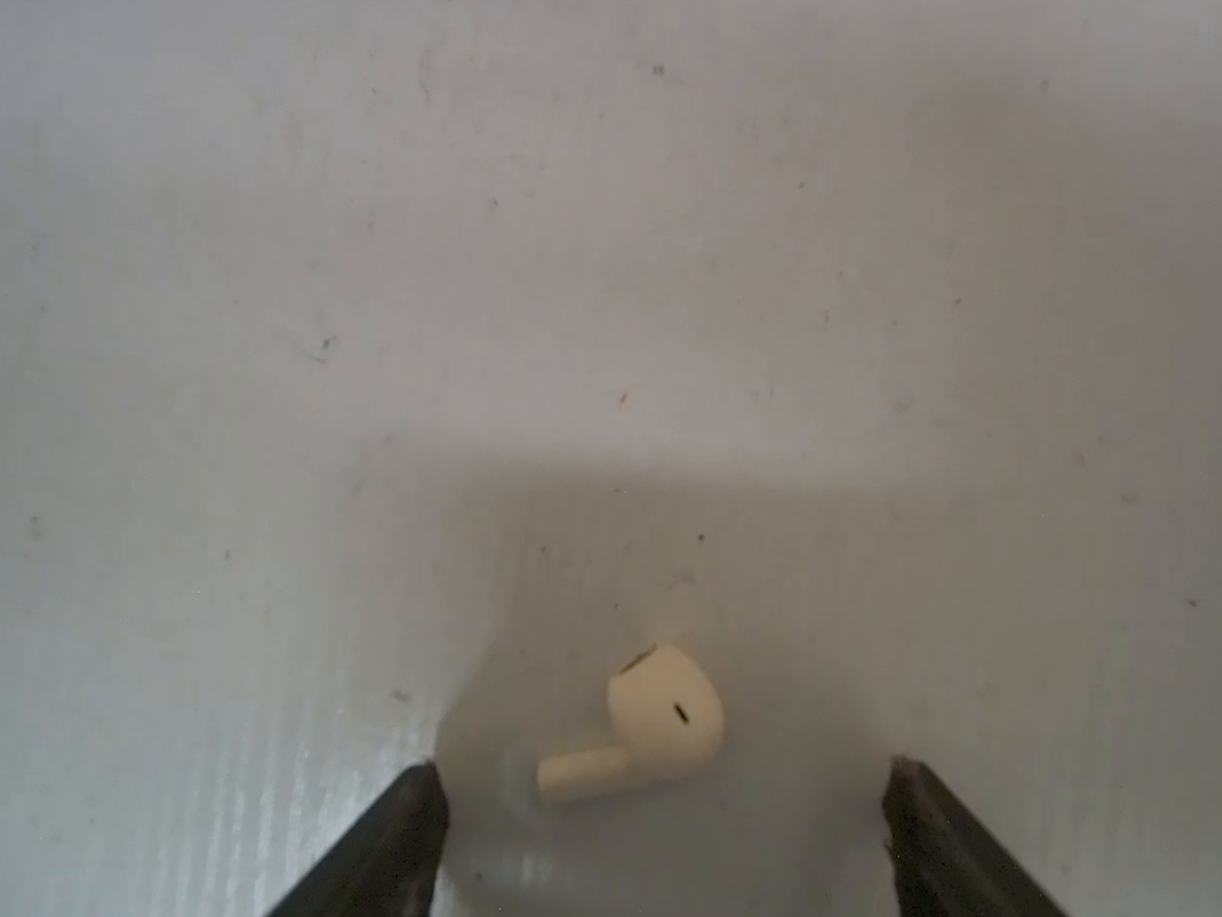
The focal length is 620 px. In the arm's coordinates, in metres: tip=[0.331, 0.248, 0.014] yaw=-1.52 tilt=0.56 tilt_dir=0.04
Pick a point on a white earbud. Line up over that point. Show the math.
White earbud: pixel (669, 722)
Where the gripper would land: (659, 792)
Gap right in the image ~ 0.002 m
Gap up in the image ~ 0.011 m
Image right, in the arm's axes = (cos(yaw), sin(yaw)) = (cos(-1.52), sin(-1.52)) = (0.051, -0.999)
Image up, in the arm's axes = (-sin(yaw), cos(yaw)) = (0.999, 0.051)
Move = gap right * image right + gap up * image up = 0.002 * (0.051, -0.999) + 0.011 * (0.999, 0.051) = (0.011, -0.001) m
Target = tip + move = (0.331, 0.248) + (0.011, -0.001) = (0.342, 0.247) m
Distance to move = sqrt(0.011**2 + (-0.001)**2) = 0.011 m
Lined up before moving (within 0.02 m)? 0.011 < 0.02, so yes
